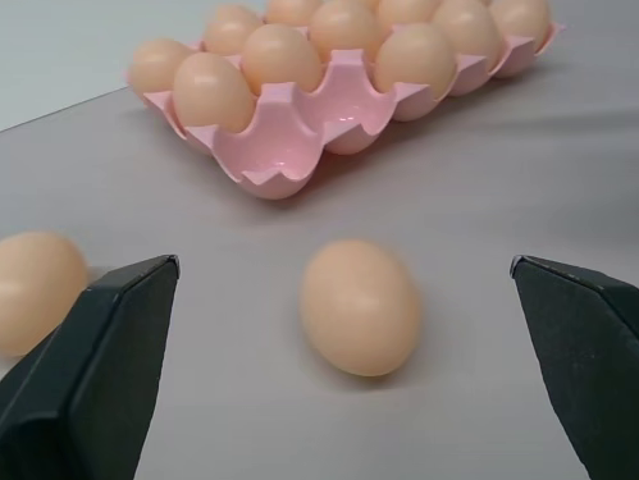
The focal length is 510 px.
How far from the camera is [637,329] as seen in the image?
71 mm

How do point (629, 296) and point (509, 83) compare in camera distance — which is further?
point (509, 83)

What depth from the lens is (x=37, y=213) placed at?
23.7cm

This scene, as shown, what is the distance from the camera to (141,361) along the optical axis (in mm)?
79

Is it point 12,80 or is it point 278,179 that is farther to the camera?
point 12,80

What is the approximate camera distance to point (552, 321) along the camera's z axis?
9.2 centimetres

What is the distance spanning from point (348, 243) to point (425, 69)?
0.120 m

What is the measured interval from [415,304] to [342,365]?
31 millimetres

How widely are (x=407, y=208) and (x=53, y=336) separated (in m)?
0.185

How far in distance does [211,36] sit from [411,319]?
0.212 meters

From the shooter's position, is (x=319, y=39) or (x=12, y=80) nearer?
(x=319, y=39)

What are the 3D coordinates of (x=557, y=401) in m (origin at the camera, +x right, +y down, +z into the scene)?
(0.042, 0.029, 0.090)

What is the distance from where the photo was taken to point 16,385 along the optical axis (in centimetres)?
6.1

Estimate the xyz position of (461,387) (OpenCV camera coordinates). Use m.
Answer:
(0.047, 0.048, 0.166)

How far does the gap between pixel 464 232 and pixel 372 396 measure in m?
0.090

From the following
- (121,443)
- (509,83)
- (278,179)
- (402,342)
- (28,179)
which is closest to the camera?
(121,443)

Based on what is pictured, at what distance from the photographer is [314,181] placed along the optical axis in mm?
250

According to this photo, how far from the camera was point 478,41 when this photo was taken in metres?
0.275

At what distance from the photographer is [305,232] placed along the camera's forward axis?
8.78 inches

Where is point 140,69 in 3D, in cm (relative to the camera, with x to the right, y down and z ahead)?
(-9.4, -9.0, 26.2)

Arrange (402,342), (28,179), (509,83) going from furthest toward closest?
(509,83), (28,179), (402,342)

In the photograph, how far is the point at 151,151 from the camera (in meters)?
0.272
